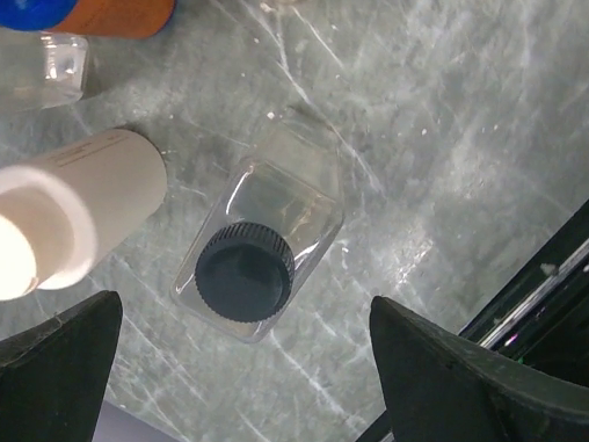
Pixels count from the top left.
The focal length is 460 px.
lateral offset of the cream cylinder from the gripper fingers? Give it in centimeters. 9.5 to the left
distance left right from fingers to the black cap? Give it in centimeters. 0.1 to the right
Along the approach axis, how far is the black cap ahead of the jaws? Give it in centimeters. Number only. 1.6
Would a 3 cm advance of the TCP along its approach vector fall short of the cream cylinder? Yes.
